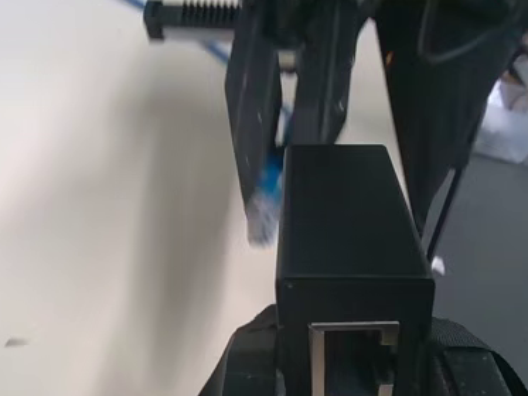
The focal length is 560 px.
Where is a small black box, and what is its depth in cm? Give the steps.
Pixel: (354, 277)
Edges: (279, 347), (422, 347)
Span in pixels = 422 - 279 = 143 px
Real span: about 2.0 cm
Depth = focal length * real span / span in pixels = 560 * 2.0 / 143 = 7.8 cm
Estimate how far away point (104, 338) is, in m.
0.209
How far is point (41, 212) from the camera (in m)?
0.243
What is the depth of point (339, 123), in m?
0.159
